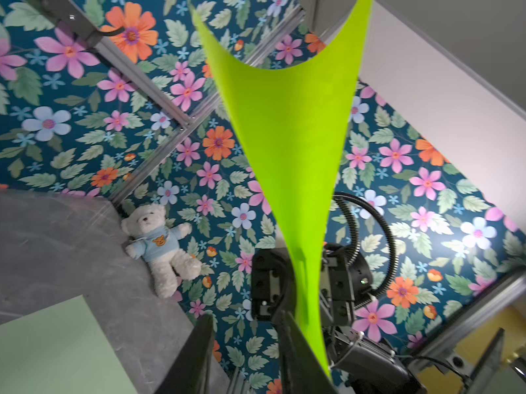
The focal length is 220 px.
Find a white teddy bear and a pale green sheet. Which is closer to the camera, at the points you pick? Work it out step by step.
White teddy bear: pixel (155, 244), depth ≈ 74.2 cm
Pale green sheet: pixel (46, 353), depth ≈ 38.2 cm
Comparison: 38.2 < 74.2
Answer: pale green sheet
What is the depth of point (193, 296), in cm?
81.9
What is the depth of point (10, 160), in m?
0.499
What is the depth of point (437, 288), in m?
0.670
